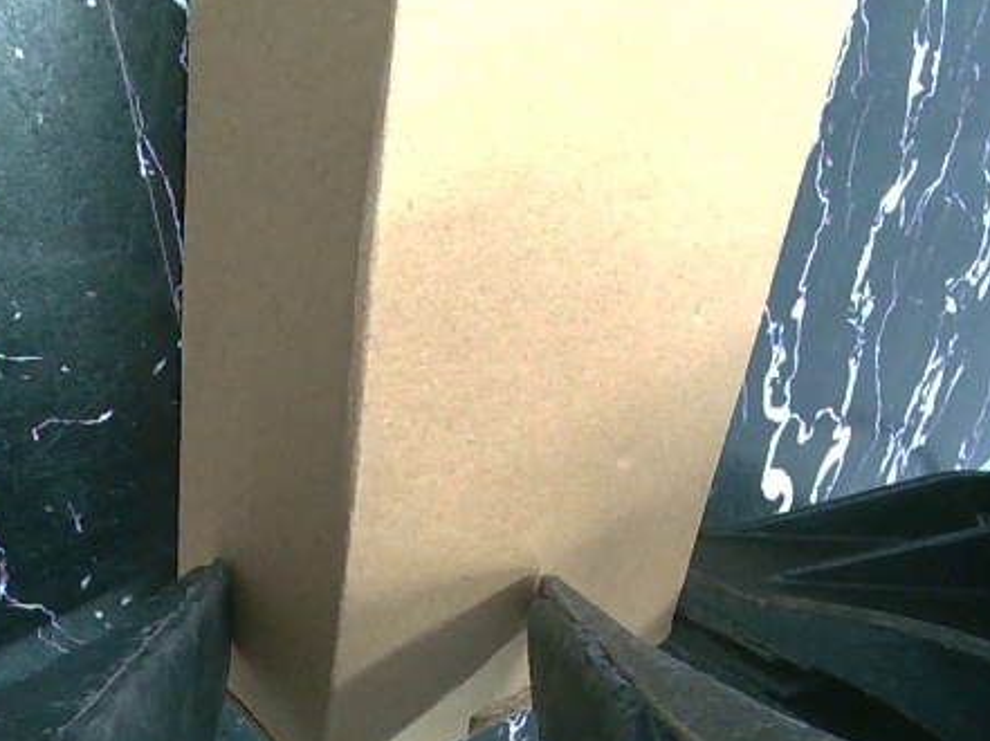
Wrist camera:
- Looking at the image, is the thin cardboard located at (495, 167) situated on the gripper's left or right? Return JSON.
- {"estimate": "right"}
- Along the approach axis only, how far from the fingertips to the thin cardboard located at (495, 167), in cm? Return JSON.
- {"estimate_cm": 1.5}
